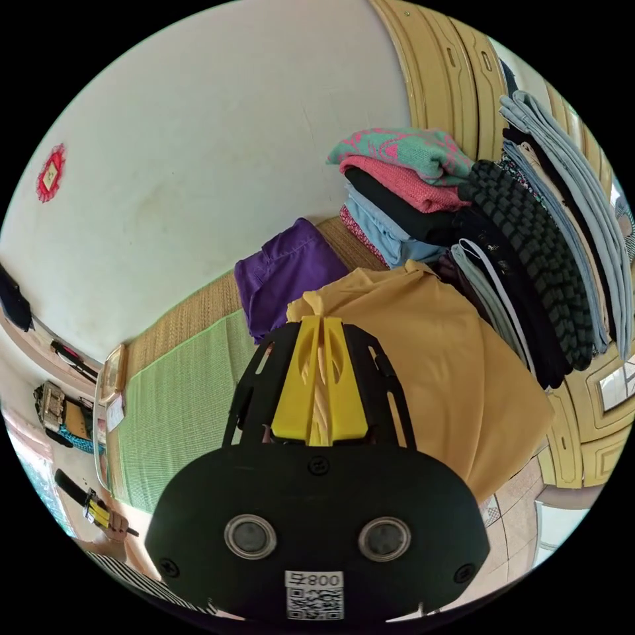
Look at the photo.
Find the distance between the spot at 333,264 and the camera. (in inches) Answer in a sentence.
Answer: Looking through the camera, the spot at 333,264 is about 23.1 inches away.
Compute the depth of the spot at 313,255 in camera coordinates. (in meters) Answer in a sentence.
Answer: The z-distance from the camera to the spot at 313,255 is 0.624 meters.
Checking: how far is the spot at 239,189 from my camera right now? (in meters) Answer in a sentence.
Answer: The camera sees the spot at 239,189 at a depth of 0.633 meters.
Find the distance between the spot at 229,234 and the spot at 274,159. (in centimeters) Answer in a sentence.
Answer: The direct distance between the spot at 229,234 and the spot at 274,159 works out to 41.1 centimeters.
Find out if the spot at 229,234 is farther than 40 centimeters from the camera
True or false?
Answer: true
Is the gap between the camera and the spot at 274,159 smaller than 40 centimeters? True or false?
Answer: false
